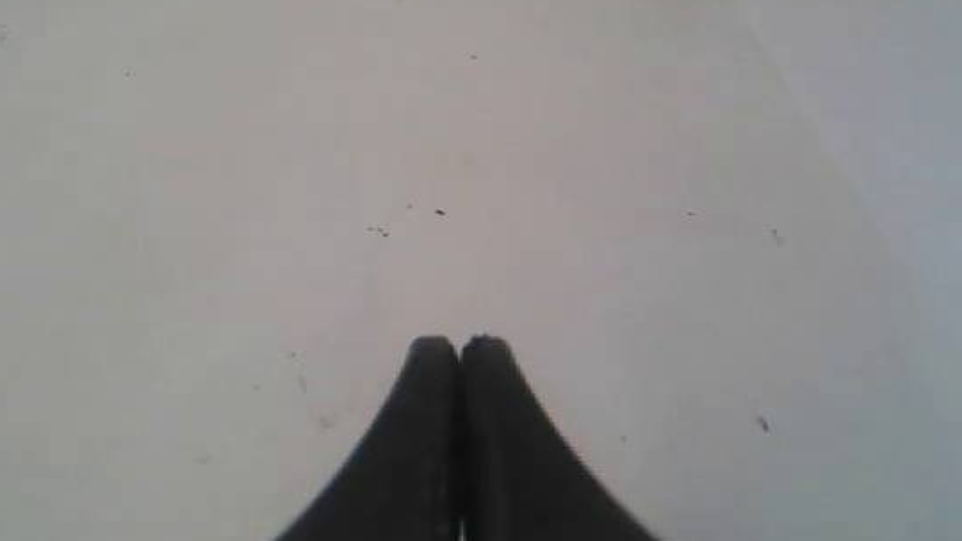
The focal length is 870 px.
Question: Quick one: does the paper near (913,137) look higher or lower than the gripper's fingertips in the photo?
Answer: Higher

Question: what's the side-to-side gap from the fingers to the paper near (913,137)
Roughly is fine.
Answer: 17 cm to the right

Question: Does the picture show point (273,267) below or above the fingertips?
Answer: Above

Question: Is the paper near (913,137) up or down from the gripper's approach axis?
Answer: Down

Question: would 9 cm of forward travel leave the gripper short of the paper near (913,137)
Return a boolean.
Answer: True

